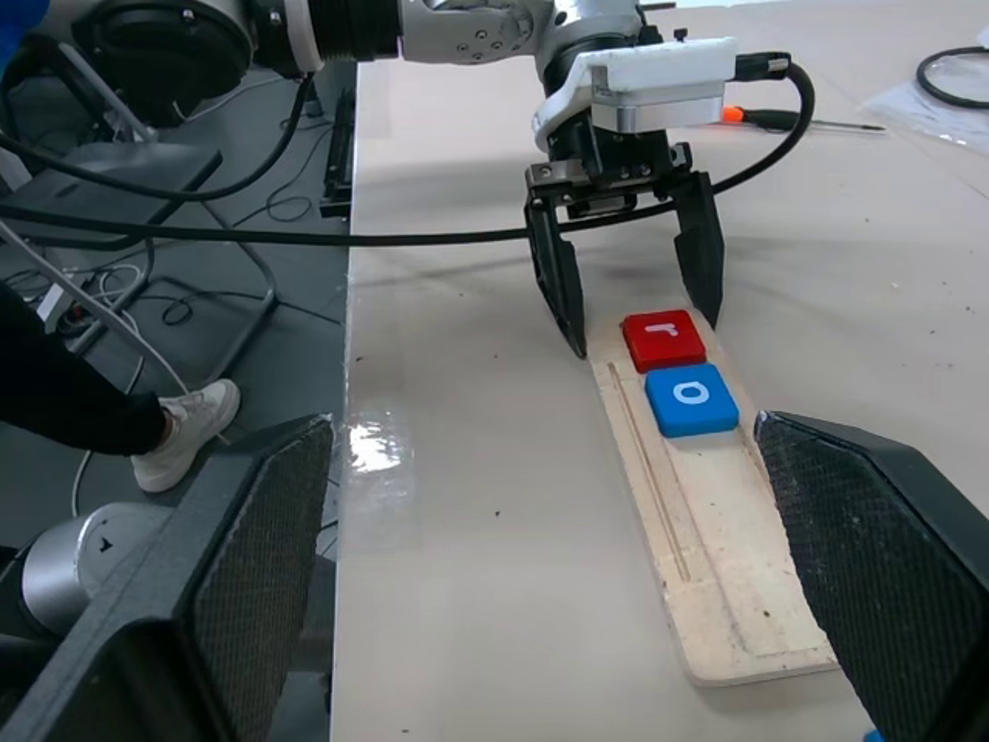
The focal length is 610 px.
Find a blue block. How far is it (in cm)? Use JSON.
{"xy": [691, 401], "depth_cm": 24.9}
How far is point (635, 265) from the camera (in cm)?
32.3
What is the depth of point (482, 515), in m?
0.227
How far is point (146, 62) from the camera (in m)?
0.264
